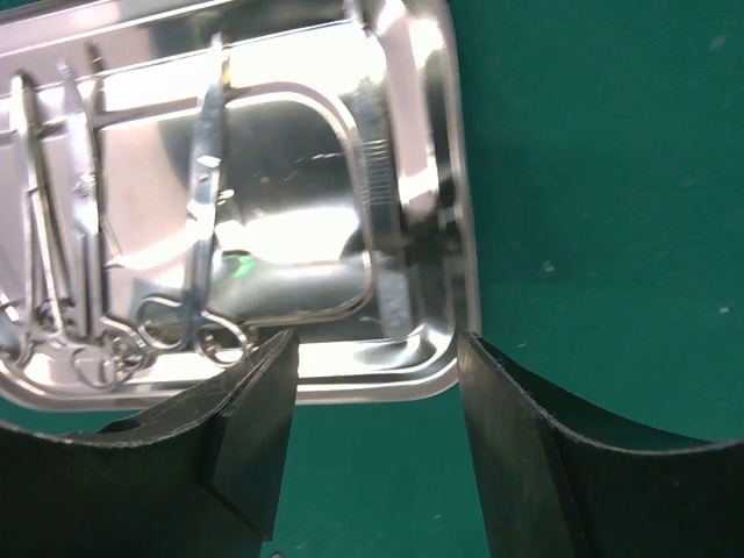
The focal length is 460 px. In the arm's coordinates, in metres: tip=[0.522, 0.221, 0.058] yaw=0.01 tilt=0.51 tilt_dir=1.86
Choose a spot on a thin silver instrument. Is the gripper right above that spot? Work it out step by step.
Thin silver instrument: pixel (202, 326)
Spot straight below the gripper: (391, 297)
Gap right in the picture ≈ -0.085 m
Gap up in the picture ≈ -0.020 m
Picture right, in the arm's axes = (cos(yaw), sin(yaw)) = (cos(0.01), sin(0.01)) = (1.000, 0.010)
Picture up, in the arm's axes = (-sin(yaw), cos(yaw)) = (-0.010, 1.000)
Move = gap right × picture right + gap up × picture up = -0.085 × (1.000, 0.010) + (-0.020) × (-0.010, 1.000) = (-0.085, -0.021) m
Target = tip + move = (0.522, 0.221) + (-0.085, -0.021) = (0.437, 0.200) m
Distance to move = √((-0.085)² + (-0.021)²) = 0.088 m
Lined up (within 0.02 m)? 0.088 ≥ 0.02, so no
